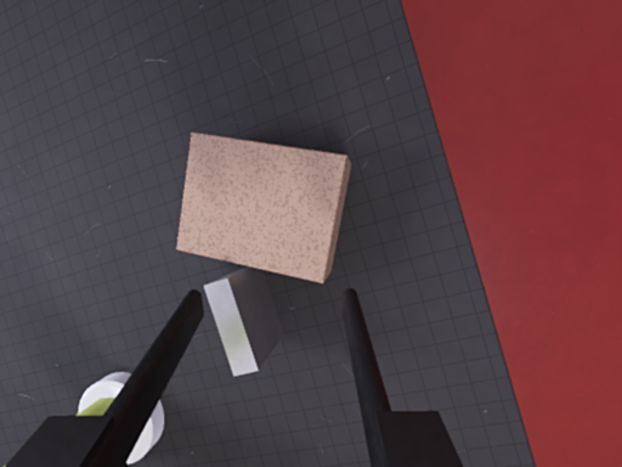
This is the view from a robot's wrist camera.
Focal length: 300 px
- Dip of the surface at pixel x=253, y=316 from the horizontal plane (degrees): 90°
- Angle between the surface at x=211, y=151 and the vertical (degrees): 90°
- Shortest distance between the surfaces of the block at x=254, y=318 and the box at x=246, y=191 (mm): 6 mm
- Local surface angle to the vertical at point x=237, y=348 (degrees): 90°
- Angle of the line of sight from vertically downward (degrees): 12°
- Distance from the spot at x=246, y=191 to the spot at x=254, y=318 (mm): 100 mm
